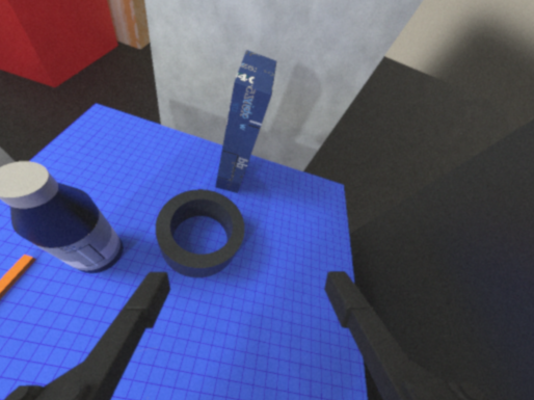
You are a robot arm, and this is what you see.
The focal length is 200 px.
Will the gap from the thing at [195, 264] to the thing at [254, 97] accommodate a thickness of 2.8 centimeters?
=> Yes
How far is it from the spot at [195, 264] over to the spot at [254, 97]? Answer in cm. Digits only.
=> 19.0
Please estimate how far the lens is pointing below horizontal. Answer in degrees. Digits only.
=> 51
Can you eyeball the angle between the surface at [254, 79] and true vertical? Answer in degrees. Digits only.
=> 90
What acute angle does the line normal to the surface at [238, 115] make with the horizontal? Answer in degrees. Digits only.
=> 0
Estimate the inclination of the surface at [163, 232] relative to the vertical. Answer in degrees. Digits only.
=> 90
